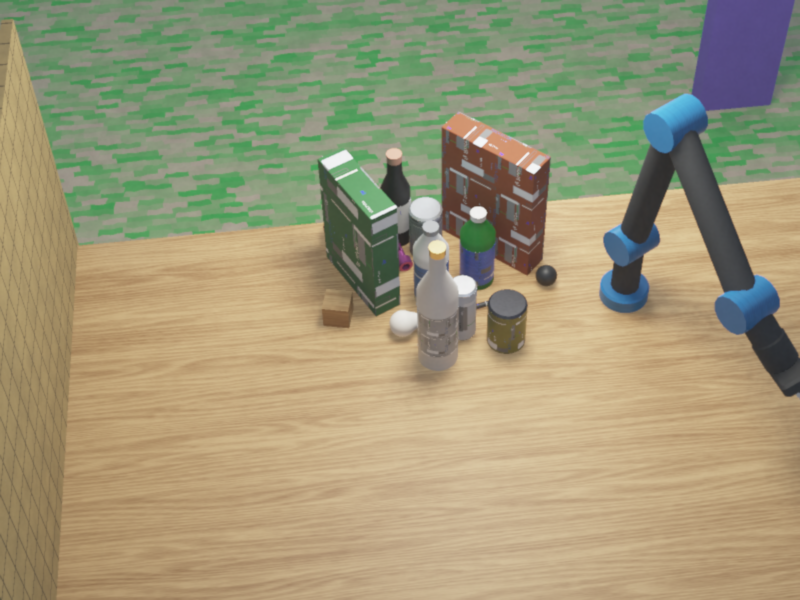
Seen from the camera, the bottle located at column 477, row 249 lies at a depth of 2.66 meters.
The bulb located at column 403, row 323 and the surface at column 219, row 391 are 0.37 meters apart.
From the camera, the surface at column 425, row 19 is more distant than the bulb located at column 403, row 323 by 2.14 meters.
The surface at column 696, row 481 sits 2.45 meters from the camera.
